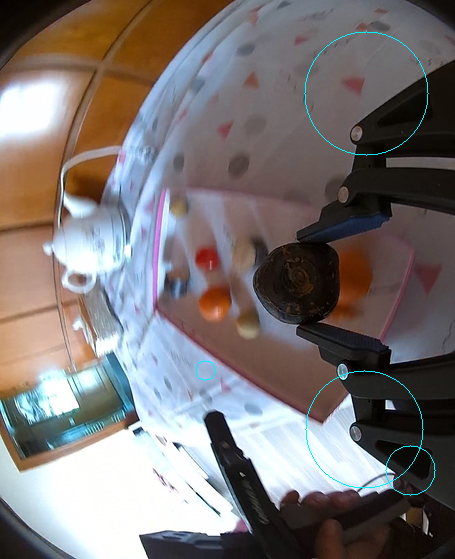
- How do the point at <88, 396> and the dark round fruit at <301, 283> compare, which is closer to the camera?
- The dark round fruit at <301, 283> is in front.
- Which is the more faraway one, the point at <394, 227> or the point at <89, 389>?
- It's the point at <89, 389>.
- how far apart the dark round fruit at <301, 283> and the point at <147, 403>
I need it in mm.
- My estimate is 683 mm.
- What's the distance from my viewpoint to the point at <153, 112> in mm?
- Approximately 294 mm.
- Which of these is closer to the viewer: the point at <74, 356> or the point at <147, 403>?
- Pretty sure it's the point at <147, 403>.
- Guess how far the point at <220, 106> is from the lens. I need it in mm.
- Estimated at 219 mm.
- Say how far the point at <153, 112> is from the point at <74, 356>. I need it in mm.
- Looks like 1275 mm.
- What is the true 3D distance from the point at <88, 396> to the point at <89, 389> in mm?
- About 135 mm, straight-line.
